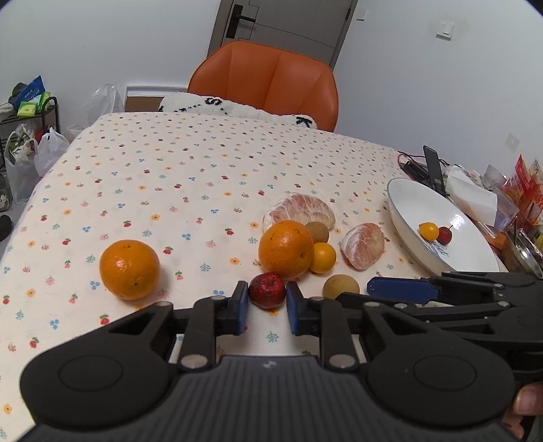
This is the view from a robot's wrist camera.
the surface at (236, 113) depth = 667 mm
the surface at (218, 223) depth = 217 mm
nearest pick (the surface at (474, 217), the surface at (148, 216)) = the surface at (148, 216)
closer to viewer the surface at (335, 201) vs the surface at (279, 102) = the surface at (335, 201)
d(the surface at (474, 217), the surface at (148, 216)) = 594 mm
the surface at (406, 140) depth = 1073 mm
